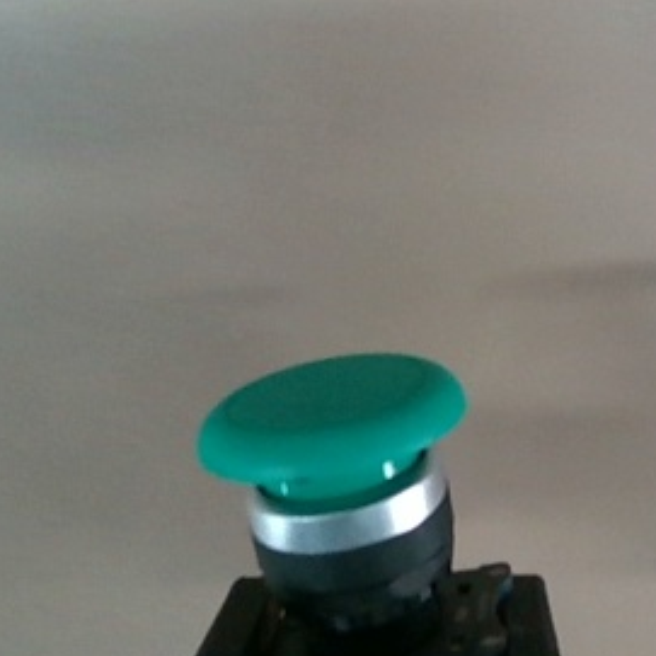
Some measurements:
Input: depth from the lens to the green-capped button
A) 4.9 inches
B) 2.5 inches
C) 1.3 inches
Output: A
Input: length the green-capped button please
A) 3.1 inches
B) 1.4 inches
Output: B
